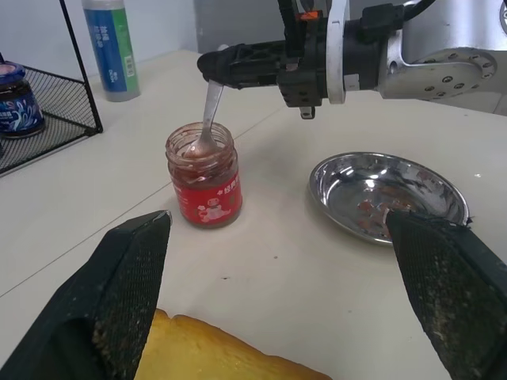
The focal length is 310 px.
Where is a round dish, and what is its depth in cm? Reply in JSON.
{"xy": [387, 194], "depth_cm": 31.4}
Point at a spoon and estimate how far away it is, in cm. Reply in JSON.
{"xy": [207, 119], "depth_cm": 25.3}
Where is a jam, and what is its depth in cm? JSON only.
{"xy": [203, 180], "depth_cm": 24.7}
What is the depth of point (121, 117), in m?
0.46
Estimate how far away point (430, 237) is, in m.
0.08
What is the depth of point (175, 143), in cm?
24.8
